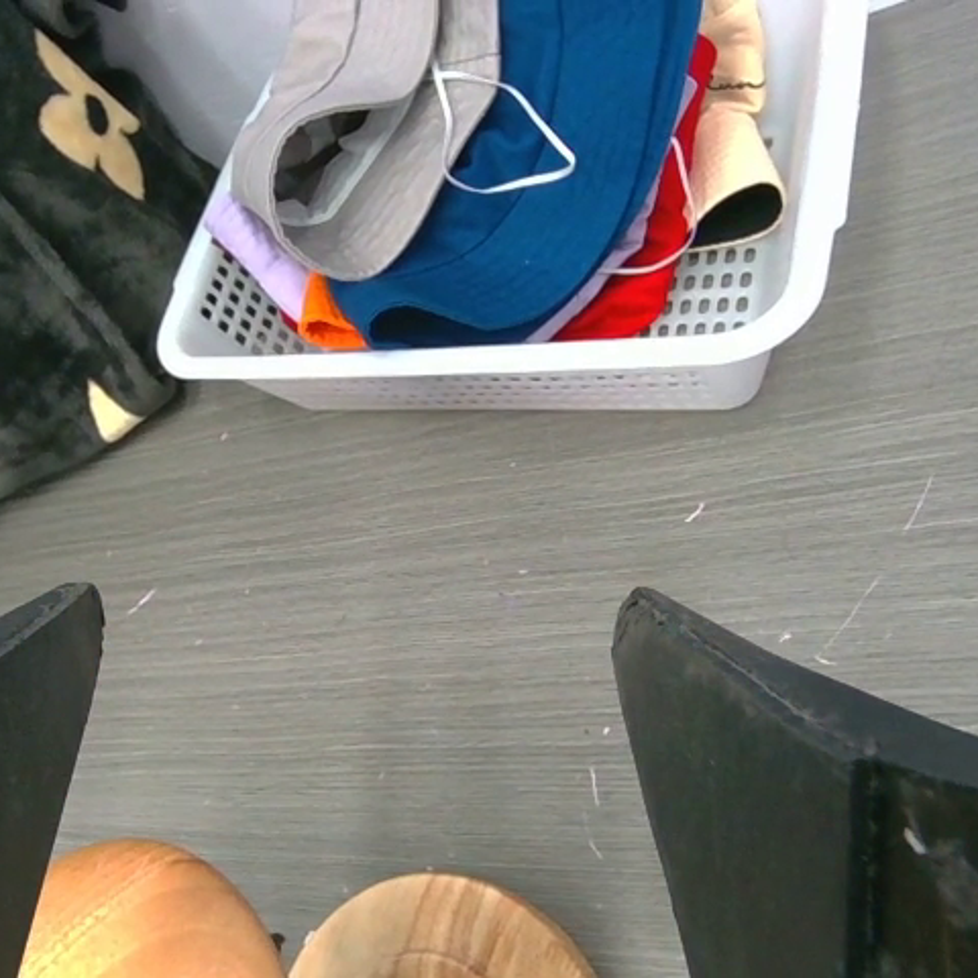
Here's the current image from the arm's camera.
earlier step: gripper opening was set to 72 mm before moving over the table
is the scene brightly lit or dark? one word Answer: bright
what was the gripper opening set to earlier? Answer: it was set to 72 mm.
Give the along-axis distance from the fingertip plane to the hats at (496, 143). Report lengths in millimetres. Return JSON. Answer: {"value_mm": 333}
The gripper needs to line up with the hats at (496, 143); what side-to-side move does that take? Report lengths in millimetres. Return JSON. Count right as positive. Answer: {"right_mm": 67}
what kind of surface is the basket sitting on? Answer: it's on a grey surface with a streaky wood-grain look.
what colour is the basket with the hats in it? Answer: white
